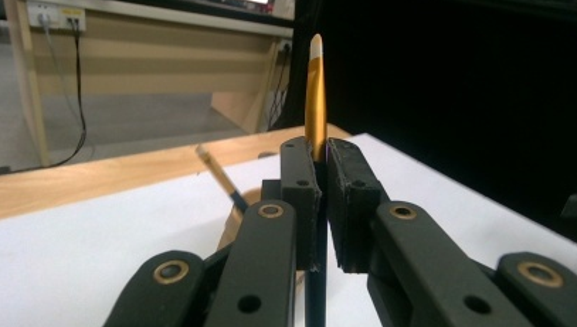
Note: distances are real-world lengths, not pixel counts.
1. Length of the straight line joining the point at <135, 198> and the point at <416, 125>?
Approximately 110.8cm
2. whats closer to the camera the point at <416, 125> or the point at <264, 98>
The point at <416, 125>
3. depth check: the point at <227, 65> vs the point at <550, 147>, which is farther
The point at <227, 65>
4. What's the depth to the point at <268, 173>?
Approximately 43.1cm
